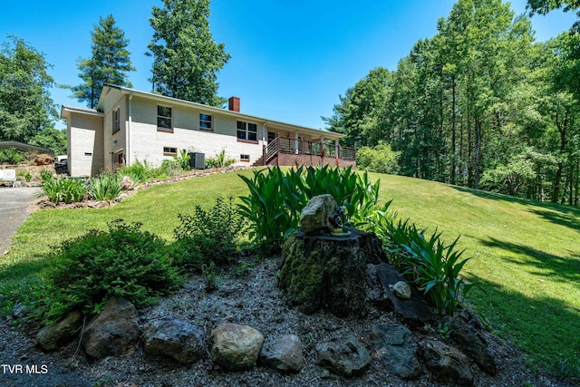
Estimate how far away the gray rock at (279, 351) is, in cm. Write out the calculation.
Opposite edges: (258, 358), (304, 358)
True size ≈ 33.3 cm
Size in the image = 304 - 258 = 46 px
Focal length ≈ 270 px
Distance = focal length × true size / size in the image = 270 × 33.3 / 46 = 195.5 cm
